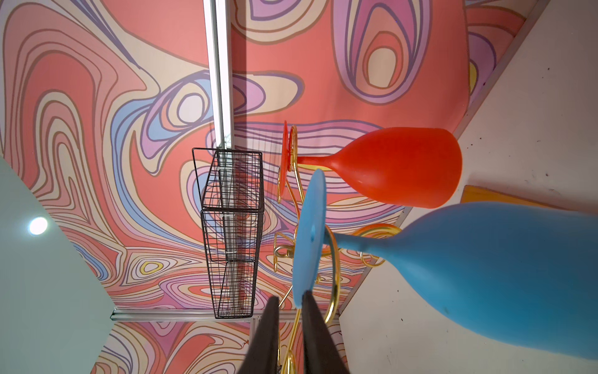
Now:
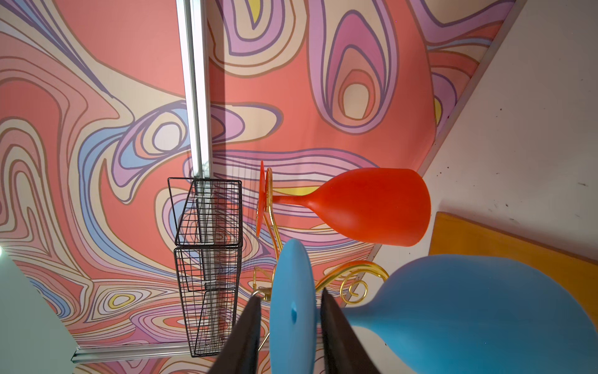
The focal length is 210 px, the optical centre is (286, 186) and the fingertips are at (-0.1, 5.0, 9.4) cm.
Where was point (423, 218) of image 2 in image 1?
[452, 178]
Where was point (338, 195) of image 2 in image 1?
[363, 155]
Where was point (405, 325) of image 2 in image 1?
[424, 259]
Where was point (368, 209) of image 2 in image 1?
[394, 168]
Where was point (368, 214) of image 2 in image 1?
[394, 172]
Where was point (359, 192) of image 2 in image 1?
[385, 151]
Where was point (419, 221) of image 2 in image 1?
[448, 180]
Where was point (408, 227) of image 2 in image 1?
[435, 187]
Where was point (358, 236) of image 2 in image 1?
[381, 196]
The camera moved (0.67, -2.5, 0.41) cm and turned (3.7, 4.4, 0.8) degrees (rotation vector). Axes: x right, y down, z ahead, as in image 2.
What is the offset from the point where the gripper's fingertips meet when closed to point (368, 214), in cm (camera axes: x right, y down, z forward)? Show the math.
In image 1: (394, 172)
Lens distortion: small, but non-square pixels can throw off triangulation
Estimated depth ≈ 20.7 cm
Right of the camera ≈ 8.1 cm
Down from the camera ≈ 2.6 cm
Offset = (right, down, depth) − fingertips = (8.1, 2.6, 20.7) − (-0.1, 5.0, 9.4) = (8.2, -2.4, 11.3) cm
Between the fingers? no
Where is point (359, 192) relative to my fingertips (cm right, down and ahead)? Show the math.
In image 1: (385, 151)
Lens distortion: small, but non-square pixels can throw off triangulation
Estimated depth ≈ 21.0 cm
Right of the camera = (x − centre x) × depth / focal length = (359 − 286) × 21.0 / 210 = 7.3 cm
Down from the camera = (y − centre y) × depth / focal length = (192 − 186) × 21.0 / 210 = 0.6 cm
Offset = (right, down, depth) − fingertips = (7.3, 0.6, 21.0) − (-0.1, 5.0, 9.4) = (7.4, -4.4, 11.6) cm
Between the fingers? no
